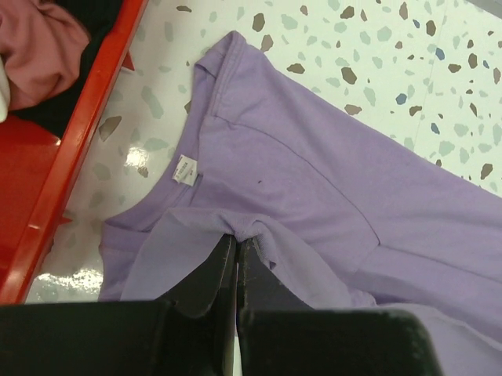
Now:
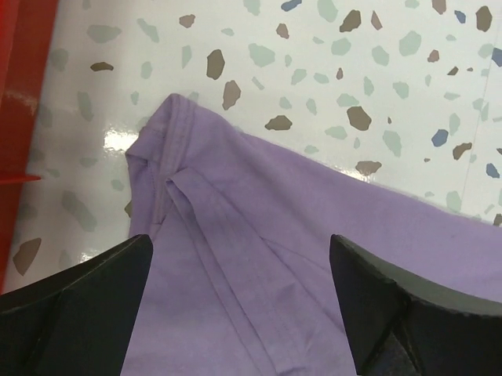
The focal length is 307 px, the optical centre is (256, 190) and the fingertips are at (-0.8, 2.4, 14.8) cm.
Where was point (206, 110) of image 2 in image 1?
[253, 46]
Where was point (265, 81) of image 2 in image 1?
[290, 39]
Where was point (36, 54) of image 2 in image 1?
out of view
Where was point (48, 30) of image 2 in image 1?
out of view
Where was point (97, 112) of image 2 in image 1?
[176, 37]
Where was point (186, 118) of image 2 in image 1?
[239, 49]
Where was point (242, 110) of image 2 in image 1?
[273, 55]
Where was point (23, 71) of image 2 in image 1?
out of view
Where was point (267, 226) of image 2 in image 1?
[283, 134]
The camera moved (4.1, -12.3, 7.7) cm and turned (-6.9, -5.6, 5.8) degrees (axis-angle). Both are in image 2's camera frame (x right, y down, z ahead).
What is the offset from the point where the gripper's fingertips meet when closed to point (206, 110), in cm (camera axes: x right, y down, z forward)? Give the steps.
Match in image 1: (253, 46)
Lens distortion: small
Corrected for the turn = (253, 46) rotated by (6.9, 5.6, -5.8) degrees = (266, -3)
Shift in y = -3 - 110 = -113 px
Pixels from centre = -3 - 190 = -193 px
Depth = (focal length * move down - pixels from centre * move ahead) / shift = (307 * (-12.3) - (-193) * 7.7) / (-113) = (-3776.1 - (-1486.1)) / (-113) = -2290 / (-113) = 20.3 cm
Right of the camera = (x - centre x) * depth / focal length = (206 - 256) * 20.3 / 307 = -3.3 cm
Down from the camera = (y - centre y) * depth / focal length = (110 - 190) * 20.3 / 307 = -5.3 cm
From the fingertips = (right, down, depth) - fingertips = (-3.3, -5.3, 20.3) - (-0.8, 2.4, 14.8) = (-2.5, -7.7, 5.5) cm
Between the fingers? no
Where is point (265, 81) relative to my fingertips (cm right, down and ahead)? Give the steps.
Match in image 1: (290, 39)
Lens distortion: small
Corrected for the turn = (290, 39) rotated by (6.9, 5.6, -5.8) degrees = (306, -17)
Shift in y = -17 - 81 = -98 px
Pixels from centre = -17 - 190 = -207 px
Depth = (focal length * move down - pixels from centre * move ahead) / shift = (307 * (-12.3) - (-207) * 7.7) / (-98) = (-3776.1 - (-1593.9)) / (-98) = -2182.2 / (-98) = 22.3 cm
Right of the camera = (x - centre x) * depth / focal length = (265 - 256) * 22.3 / 307 = 0.7 cm
Down from the camera = (y - centre y) * depth / focal length = (81 - 190) * 22.3 / 307 = -7.9 cm
From the fingertips = (right, down, depth) - fingertips = (0.7, -7.9, 22.3) - (-0.8, 2.4, 14.8) = (1.5, -10.3, 7.5) cm
Between the fingers? no
